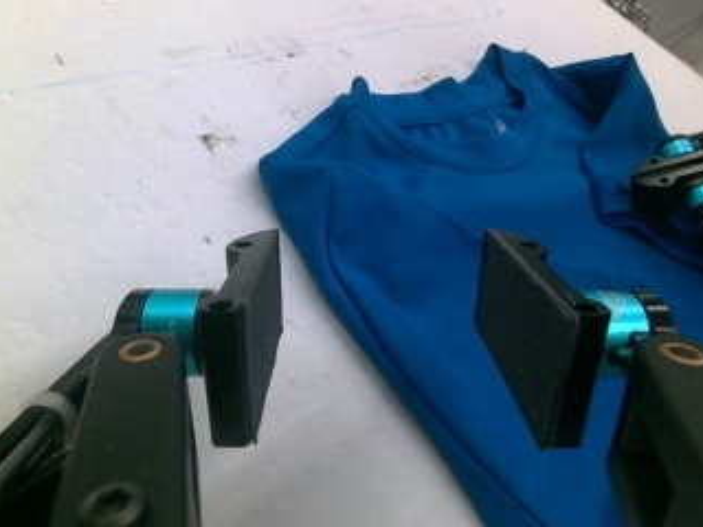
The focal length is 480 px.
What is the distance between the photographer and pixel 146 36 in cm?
18.7

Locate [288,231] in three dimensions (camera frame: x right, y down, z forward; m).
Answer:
(-0.020, -0.010, 0.155)

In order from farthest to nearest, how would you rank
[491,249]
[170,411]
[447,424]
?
1. [447,424]
2. [491,249]
3. [170,411]

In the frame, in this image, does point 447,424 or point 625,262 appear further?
point 625,262

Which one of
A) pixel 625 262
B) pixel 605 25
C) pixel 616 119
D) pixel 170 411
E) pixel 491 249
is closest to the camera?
pixel 170 411

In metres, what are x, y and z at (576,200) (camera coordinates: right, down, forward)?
(0.108, -0.030, 0.231)

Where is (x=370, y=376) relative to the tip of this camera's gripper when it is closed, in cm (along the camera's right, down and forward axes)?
(-0.2, 3.0, 2.5)

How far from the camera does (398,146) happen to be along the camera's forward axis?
0.20 m

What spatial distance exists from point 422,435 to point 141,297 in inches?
3.43

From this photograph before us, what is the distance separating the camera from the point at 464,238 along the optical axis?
17.6cm

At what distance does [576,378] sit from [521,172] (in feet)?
0.55

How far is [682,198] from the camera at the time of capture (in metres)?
0.22

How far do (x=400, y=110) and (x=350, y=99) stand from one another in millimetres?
31

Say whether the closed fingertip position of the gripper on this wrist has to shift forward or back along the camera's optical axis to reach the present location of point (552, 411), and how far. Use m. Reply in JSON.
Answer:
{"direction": "back", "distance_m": 0.032}

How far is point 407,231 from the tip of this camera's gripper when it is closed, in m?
0.06

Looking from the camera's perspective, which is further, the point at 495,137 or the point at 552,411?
the point at 495,137

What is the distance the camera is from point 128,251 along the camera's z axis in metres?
0.13

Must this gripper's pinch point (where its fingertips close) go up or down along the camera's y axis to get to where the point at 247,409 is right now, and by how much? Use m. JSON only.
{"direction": "down", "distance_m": 0.022}

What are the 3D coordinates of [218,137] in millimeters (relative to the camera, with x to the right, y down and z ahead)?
(-48, -45, 170)

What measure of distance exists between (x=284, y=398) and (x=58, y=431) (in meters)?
0.07

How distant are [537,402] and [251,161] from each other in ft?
0.41

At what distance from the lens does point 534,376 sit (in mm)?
86

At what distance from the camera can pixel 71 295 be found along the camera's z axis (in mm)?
118

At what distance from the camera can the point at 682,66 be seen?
0.46 m

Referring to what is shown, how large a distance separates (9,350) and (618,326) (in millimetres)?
124

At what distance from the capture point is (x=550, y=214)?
0.22m

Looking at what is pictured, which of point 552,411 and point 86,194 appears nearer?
point 552,411
